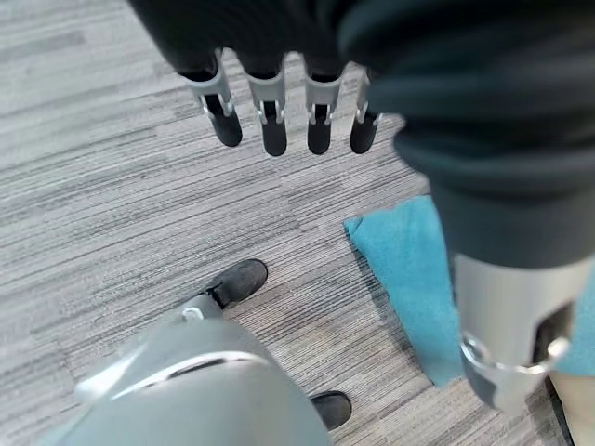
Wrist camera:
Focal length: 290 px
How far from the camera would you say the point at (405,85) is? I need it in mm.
54 mm

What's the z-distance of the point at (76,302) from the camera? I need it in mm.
520 mm

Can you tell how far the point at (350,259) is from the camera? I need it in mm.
619 mm

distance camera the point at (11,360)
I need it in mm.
490 mm

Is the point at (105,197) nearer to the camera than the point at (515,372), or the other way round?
the point at (515,372)

